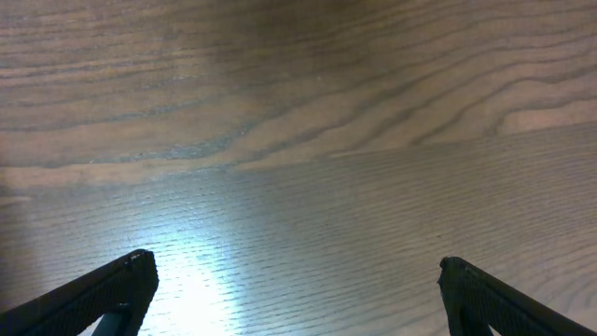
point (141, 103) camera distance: 8.4 in
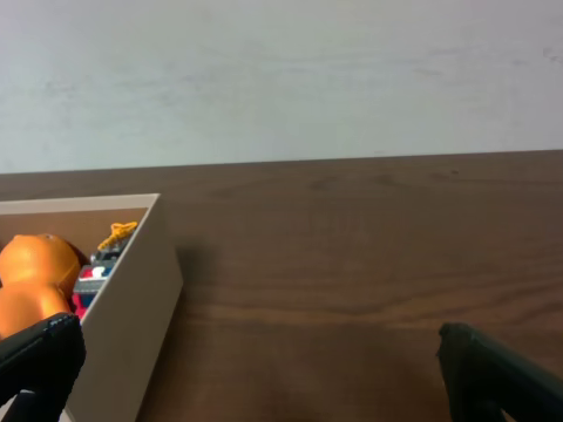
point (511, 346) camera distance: 11.5 in
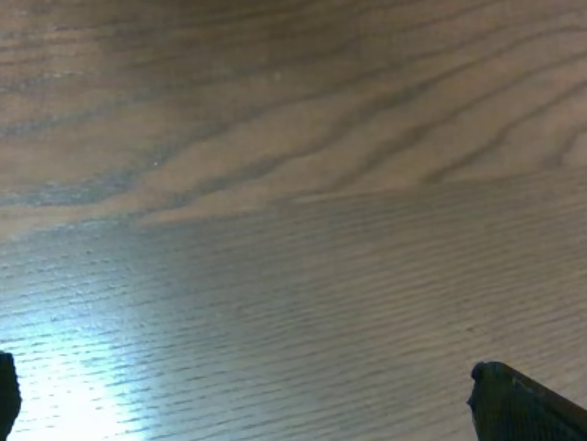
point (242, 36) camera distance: 8.7 in
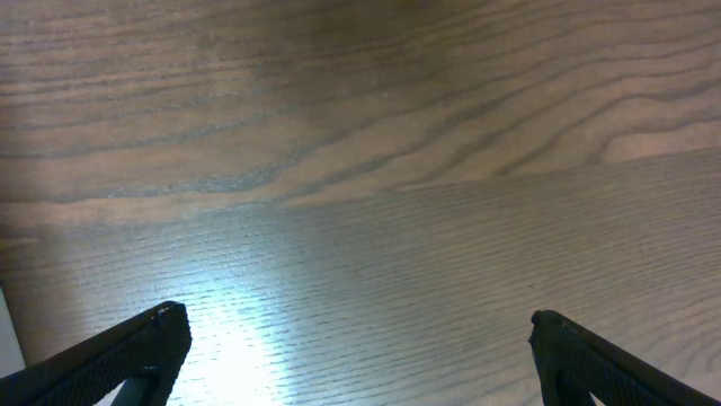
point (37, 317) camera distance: 8.6 in
